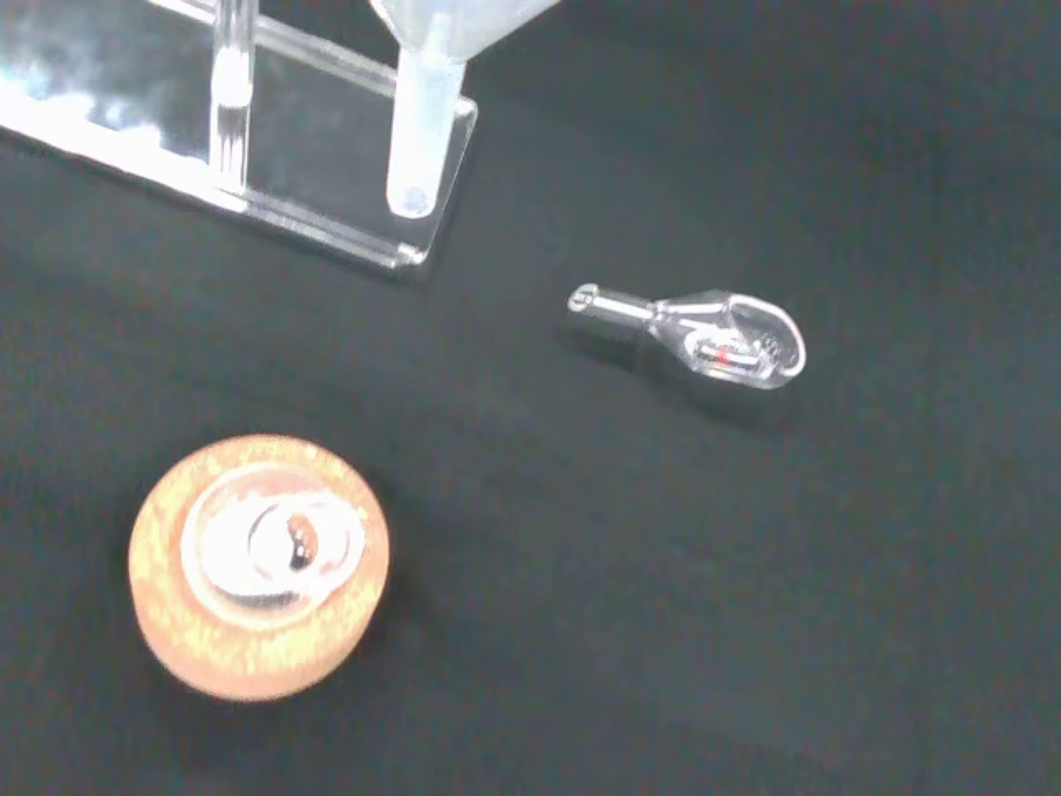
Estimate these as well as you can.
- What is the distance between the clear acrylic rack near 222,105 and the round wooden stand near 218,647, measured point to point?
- approx 23.9 cm
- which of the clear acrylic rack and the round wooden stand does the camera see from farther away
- Looks like the clear acrylic rack.
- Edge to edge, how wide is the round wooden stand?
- 7.7 cm, roughly.
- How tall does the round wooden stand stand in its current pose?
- Its top is 3.9 cm up.
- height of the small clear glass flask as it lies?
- I'd say 2.2 cm.
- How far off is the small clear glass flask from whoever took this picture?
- Approximately 44.4 cm.
